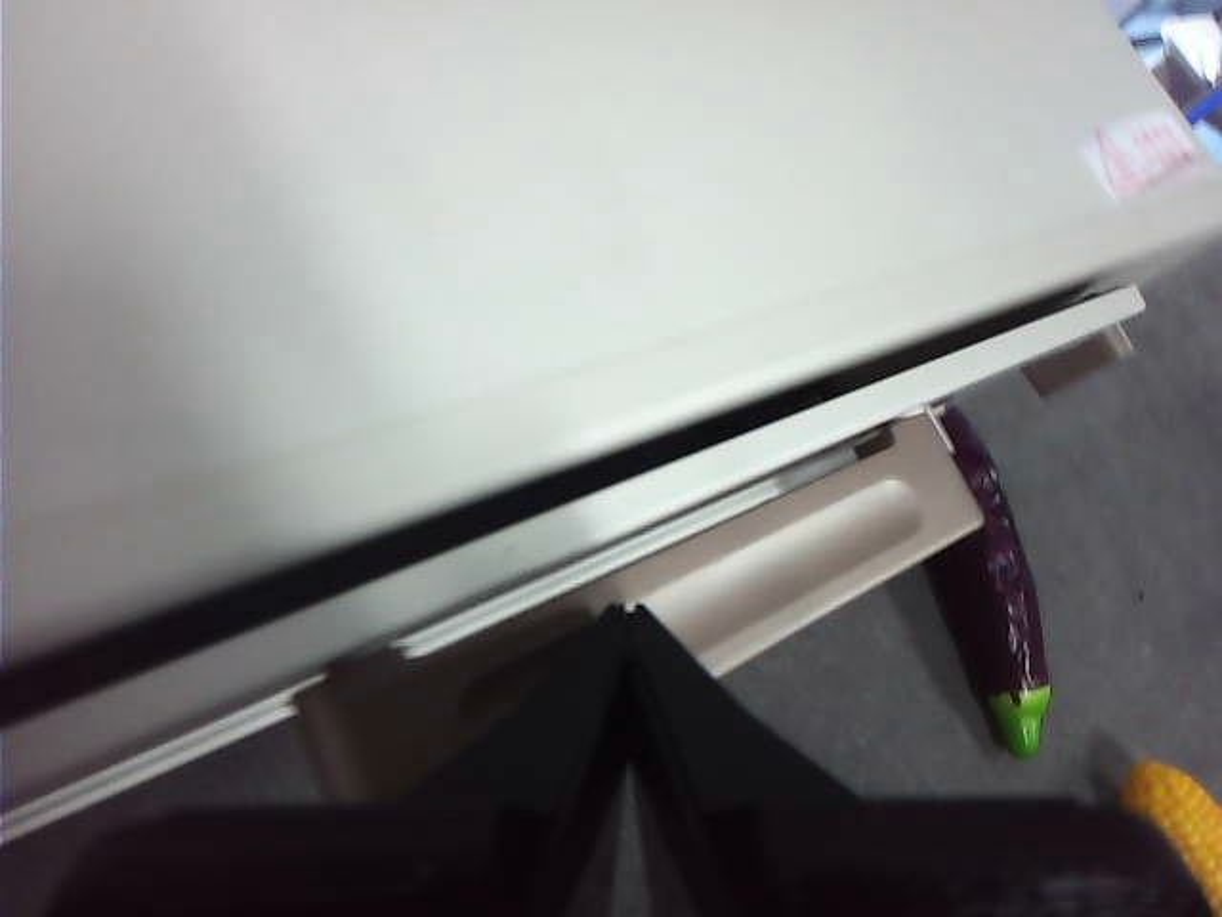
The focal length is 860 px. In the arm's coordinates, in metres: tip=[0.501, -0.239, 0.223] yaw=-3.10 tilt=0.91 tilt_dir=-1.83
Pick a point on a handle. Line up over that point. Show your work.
Handle: at (764, 574)
Spot straight below the gripper: (632, 667)
Gap right in the picture ≈ 0.028 m
Gap up in the picture ≈ 0.021 m
Picture right, in the arm's axes = (cos(yaw), sin(yaw)) = (cos(-3.10), sin(-3.10)) = (-0.999, -0.042)
Picture up, in the arm's axes = (-sin(yaw), cos(yaw)) = (0.042, -0.999)
Move = gap right * picture right + gap up * picture up = 0.028 * (-0.999, -0.042) + 0.021 * (0.042, -0.999) = (-0.027, -0.022) m
Target = tip + move = (0.501, -0.239) + (-0.027, -0.022) = (0.474, -0.261) m
Length of the move = sqrt((-0.027)^2 + (-0.022)^2) = 0.035 m
Lined up to begin with (within 0.02 m)? 0.035 >= 0.02, so no
